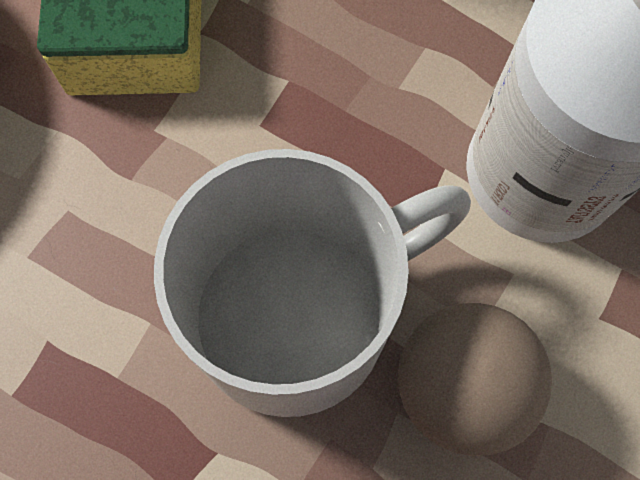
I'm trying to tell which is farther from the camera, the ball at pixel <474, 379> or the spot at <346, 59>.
The spot at <346, 59>
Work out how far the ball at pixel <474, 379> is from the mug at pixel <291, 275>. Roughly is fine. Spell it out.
Ten centimetres
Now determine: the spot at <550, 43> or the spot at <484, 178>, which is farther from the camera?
The spot at <484, 178>
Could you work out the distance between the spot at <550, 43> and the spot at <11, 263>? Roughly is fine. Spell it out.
Twenty-four centimetres
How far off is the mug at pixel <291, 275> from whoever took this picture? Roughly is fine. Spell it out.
Thirty-three centimetres
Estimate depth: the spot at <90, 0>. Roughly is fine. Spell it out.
Thirty-three centimetres
